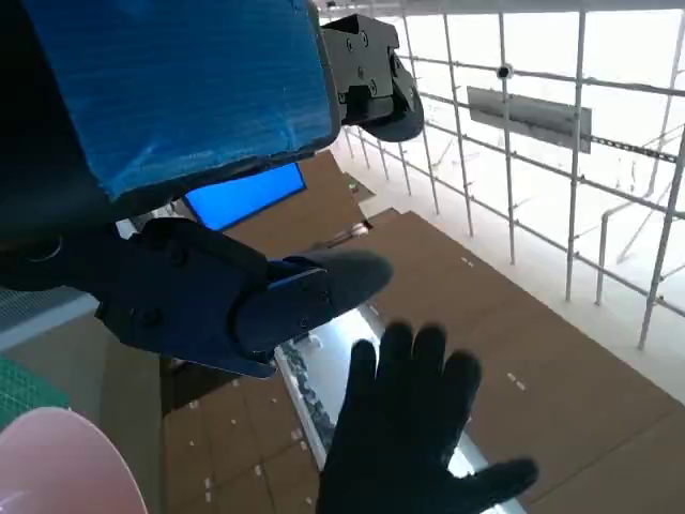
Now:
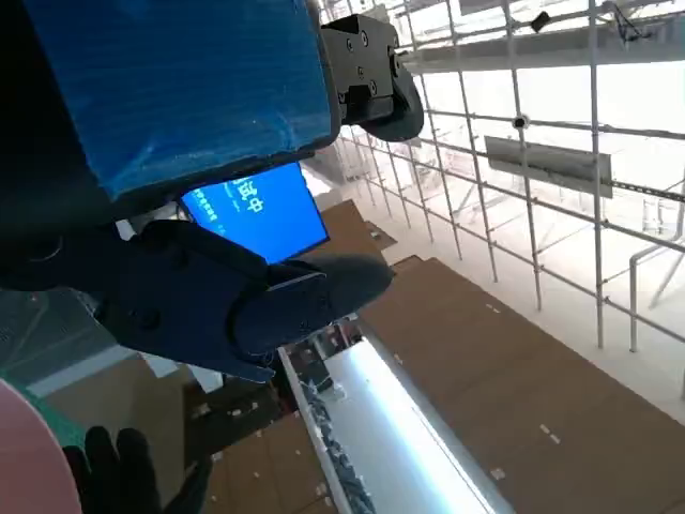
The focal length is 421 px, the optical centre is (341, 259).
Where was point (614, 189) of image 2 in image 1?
[593, 144]
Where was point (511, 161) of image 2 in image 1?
[492, 113]
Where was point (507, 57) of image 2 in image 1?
[496, 1]
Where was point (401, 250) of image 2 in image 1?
[379, 202]
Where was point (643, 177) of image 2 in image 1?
[622, 132]
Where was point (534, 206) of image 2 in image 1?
[513, 160]
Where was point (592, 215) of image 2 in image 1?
[569, 171]
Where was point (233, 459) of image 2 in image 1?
[210, 407]
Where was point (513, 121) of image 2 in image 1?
[497, 71]
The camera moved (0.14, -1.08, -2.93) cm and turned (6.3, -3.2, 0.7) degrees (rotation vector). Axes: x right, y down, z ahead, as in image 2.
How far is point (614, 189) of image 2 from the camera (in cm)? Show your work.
Same point in image 1: (593, 144)
Lens distortion: small
With the camera's turn undone = (593, 144) rotated by (-6.3, 3.2, -0.7) degrees = (618, 186)
Shift in x = 618 − 614 = 4 px, too small to triangulate
Depth ≈ 265.7 cm
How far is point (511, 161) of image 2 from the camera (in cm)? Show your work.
Same point in image 1: (492, 113)
Lens distortion: small
With the camera's turn undone = (492, 113) rotated by (-6.3, 3.2, -0.7) degrees = (512, 159)
Shift in y = 159 − 161 = -2 px, too small to triangulate
Depth ≈ 336.8 cm
